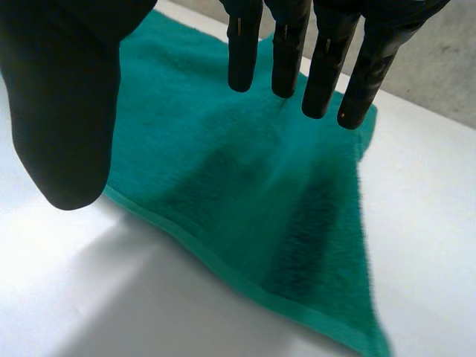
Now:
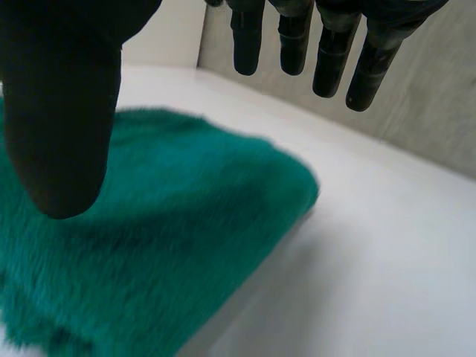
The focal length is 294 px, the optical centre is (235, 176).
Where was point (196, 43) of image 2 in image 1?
out of view
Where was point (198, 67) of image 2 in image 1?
out of view
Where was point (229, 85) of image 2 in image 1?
out of view
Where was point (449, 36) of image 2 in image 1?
out of view
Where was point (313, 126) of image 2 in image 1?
[175, 15]
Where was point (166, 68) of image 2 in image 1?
out of view
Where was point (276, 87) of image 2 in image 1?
out of view
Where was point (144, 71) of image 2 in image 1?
out of view
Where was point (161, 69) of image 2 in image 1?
out of view
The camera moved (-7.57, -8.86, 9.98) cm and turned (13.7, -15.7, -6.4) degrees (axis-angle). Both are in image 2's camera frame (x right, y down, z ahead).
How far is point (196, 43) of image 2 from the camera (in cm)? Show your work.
Match in image 1: out of view, so can't triangulate
Depth ≈ 84.9 cm
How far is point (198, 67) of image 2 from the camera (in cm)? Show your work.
Match in image 1: out of view, so can't triangulate
Depth ≈ 90.0 cm
